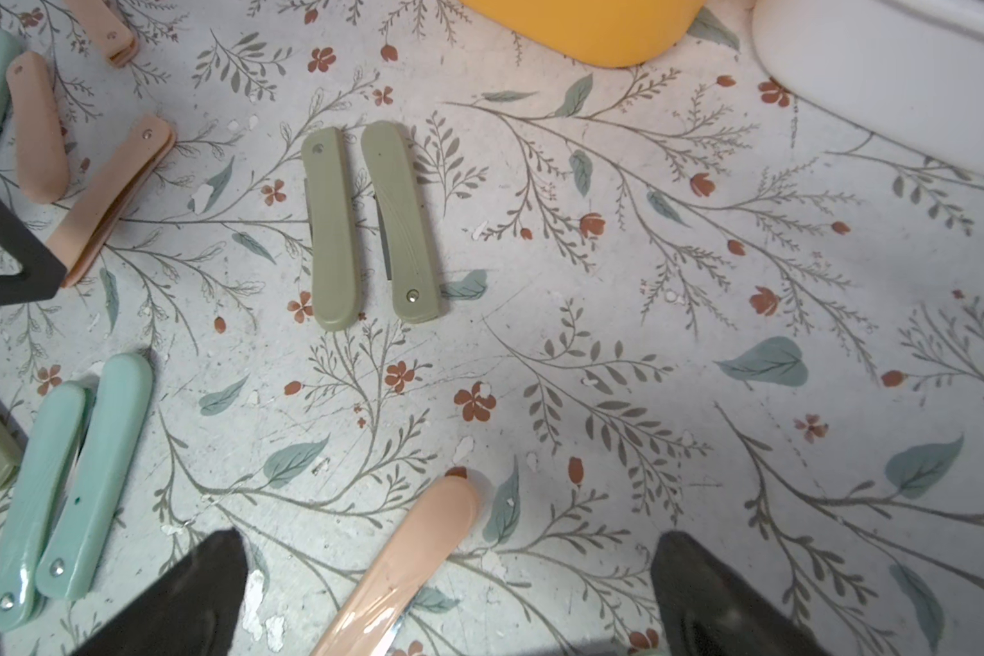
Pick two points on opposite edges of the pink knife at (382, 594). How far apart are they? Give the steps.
Real size ≈ 2.0 cm
Edges: (361, 580), (405, 610)
Size in pixels = √((405 - 361)² + (610 - 580)²) = 53 px
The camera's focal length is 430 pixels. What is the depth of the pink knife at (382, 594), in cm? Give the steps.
Distance = focal length × real size / size in pixels = 430 × 2.0 / 53 = 16.2 cm
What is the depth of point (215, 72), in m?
0.257
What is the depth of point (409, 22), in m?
0.250
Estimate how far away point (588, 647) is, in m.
0.166
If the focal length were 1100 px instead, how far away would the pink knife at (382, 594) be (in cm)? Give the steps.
Distance = focal length × real size / size in pixels = 1100 × 2.0 / 53 = 41.5 cm
